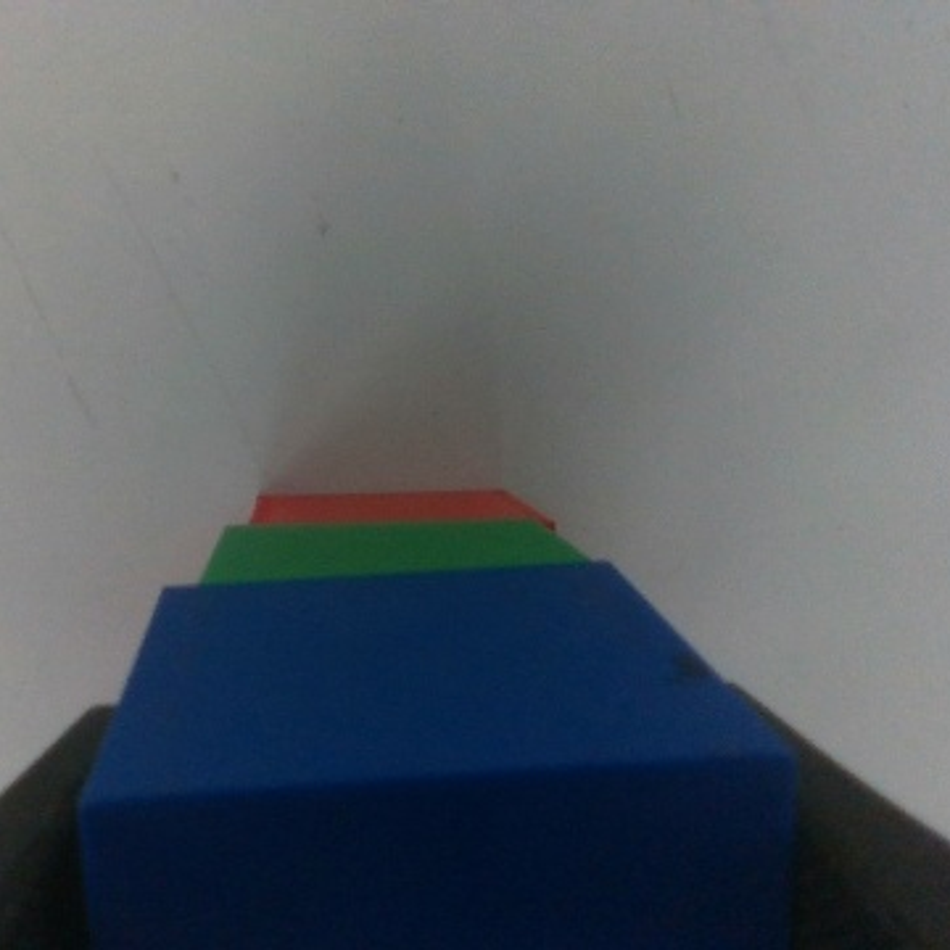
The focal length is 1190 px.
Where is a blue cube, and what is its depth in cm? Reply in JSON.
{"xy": [434, 761], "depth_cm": 10.2}
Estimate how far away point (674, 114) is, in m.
0.23
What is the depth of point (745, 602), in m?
0.24
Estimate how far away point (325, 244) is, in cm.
23.2
